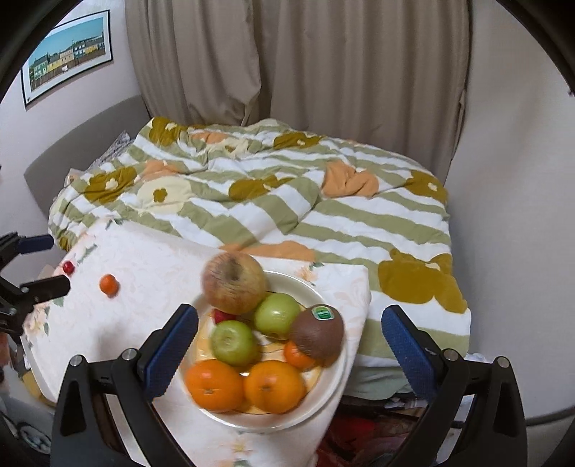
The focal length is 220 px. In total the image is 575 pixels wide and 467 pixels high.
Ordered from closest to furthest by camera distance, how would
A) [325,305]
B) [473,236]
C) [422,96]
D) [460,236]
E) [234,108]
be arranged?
1. [325,305]
2. [473,236]
3. [460,236]
4. [422,96]
5. [234,108]

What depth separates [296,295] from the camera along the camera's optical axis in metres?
0.281

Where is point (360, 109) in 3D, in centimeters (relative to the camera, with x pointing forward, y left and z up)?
(99.6, -39.7, 74.6)

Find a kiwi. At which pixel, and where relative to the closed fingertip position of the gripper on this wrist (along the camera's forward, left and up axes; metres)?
[317, 336], offset (0.061, -0.026, -0.047)

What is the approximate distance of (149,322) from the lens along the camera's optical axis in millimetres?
266

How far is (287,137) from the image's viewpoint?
3.423 feet

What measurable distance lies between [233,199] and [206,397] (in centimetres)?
65.3

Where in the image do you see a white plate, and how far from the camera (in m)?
(325, 399), 0.178 m

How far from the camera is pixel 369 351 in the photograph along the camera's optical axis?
0.378 meters

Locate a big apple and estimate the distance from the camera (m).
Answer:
[234, 283], 0.218 m

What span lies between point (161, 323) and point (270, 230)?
40.1cm

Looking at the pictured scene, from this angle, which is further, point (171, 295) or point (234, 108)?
point (234, 108)

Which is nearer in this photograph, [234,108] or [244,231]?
[244,231]

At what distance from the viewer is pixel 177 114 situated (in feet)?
4.123

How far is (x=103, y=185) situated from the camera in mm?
801

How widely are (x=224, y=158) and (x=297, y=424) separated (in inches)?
36.86

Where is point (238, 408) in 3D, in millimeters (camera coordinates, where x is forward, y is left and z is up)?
(190, 54, -180)

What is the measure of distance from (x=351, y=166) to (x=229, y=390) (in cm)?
87.4

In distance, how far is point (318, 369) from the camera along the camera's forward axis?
223mm

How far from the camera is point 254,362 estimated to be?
0.749 ft
